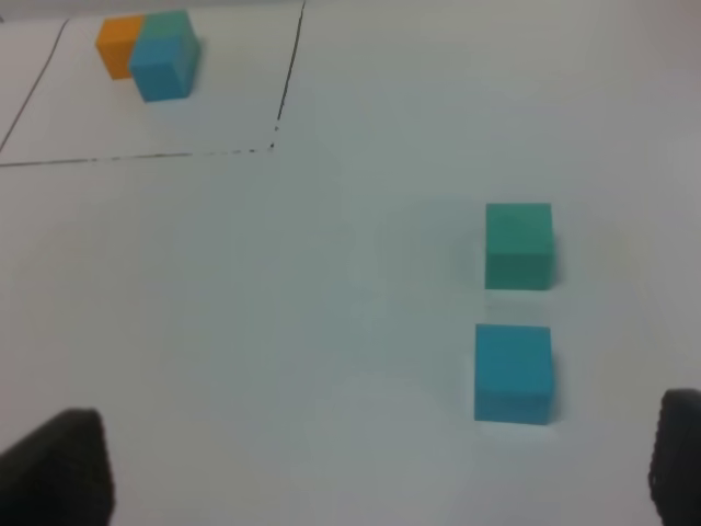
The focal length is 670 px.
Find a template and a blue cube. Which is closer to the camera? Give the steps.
Template: at (230, 110), depth ≈ 59.0 cm
Blue cube: at (513, 370), depth ≈ 36.0 cm
Depths: 36.0 < 59.0
Closer to the camera: blue cube
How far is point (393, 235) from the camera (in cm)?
47.8
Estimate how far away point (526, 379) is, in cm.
35.6
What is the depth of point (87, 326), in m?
0.454
